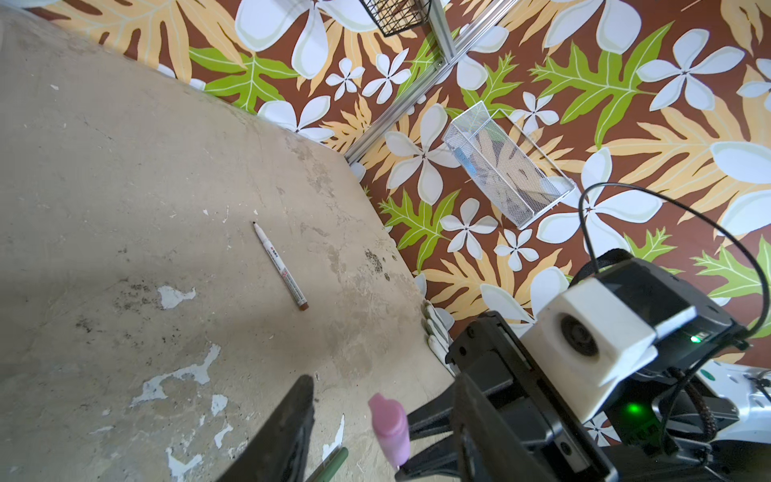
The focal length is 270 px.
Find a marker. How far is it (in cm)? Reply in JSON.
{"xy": [279, 265], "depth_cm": 35.6}
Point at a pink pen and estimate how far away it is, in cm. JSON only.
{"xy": [389, 417], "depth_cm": 10.3}
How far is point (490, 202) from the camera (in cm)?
69.8
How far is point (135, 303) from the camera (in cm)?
22.1
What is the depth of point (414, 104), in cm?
79.8
